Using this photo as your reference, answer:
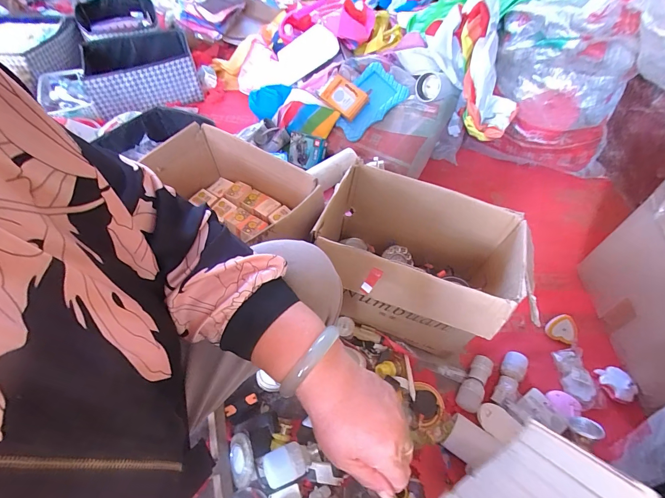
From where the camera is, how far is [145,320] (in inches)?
10.03

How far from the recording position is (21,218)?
18.1 cm

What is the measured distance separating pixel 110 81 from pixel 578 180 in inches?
71.54

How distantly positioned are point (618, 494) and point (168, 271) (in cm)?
51.9

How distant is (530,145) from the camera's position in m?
1.027

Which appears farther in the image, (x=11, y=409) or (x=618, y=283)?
(x=618, y=283)

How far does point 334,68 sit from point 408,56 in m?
0.243

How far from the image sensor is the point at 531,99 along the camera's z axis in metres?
0.918

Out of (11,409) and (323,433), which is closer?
(11,409)

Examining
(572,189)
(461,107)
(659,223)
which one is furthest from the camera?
(572,189)

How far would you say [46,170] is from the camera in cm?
19.7

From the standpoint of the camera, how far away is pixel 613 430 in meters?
0.706

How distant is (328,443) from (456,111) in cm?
101.8

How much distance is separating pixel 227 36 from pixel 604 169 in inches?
78.08

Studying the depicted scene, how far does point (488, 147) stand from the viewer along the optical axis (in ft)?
3.782

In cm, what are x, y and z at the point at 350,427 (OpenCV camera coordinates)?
(1.4, 14.2, 26.4)

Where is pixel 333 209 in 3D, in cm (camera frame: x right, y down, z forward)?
(0.3, -10.0, 83.5)

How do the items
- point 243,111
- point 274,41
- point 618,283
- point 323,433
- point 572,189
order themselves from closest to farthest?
point 323,433 < point 618,283 < point 572,189 < point 243,111 < point 274,41

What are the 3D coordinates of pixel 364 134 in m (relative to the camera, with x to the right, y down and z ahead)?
(0.101, -0.359, 1.041)

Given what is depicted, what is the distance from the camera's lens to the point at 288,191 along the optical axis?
741 mm

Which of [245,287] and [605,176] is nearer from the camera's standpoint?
[245,287]

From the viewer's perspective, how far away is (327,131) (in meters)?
1.091

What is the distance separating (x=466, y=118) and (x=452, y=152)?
285 mm
